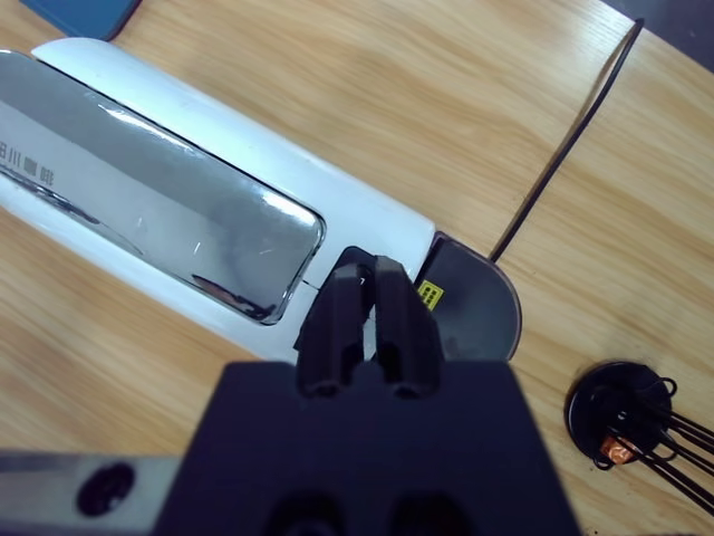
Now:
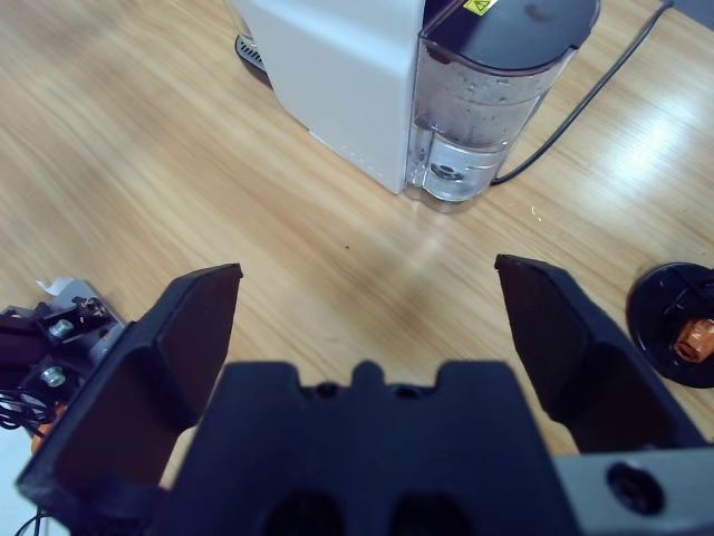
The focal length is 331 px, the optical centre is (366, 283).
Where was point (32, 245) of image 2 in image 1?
[30, 427]
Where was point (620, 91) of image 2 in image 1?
[571, 172]
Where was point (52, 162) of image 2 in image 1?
[5, 342]
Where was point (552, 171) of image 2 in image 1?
hidden
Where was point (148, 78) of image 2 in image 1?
hidden
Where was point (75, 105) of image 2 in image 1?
out of view
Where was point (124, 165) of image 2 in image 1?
[78, 338]
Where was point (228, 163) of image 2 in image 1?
[181, 321]
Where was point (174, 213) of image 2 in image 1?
[148, 382]
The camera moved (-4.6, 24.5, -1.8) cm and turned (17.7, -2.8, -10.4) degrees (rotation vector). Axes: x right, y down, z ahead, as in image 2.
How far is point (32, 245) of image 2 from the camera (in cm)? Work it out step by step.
In image 1: (30, 427)
Lens distortion: too large to triangulate
Depth by eye ~ 34.8 cm
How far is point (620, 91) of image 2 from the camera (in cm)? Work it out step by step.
In image 1: (571, 172)
Lens distortion: small
With the camera's turn undone = (571, 172) rotated by (-17.7, 2.8, 10.4) degrees = (594, 315)
Disparity in y = 315 - 91 = 224 px
Pixels from centre = 315 - 283 = 32 px
Depth = (focal length * move down - pixels from centre * move ahead) / disparity = (331 * 24.5 - 32 * (-1.8)) / 224 = (8109.5 - (-57.6)) / 224 = 8167.1 / 224 = 36.5 cm
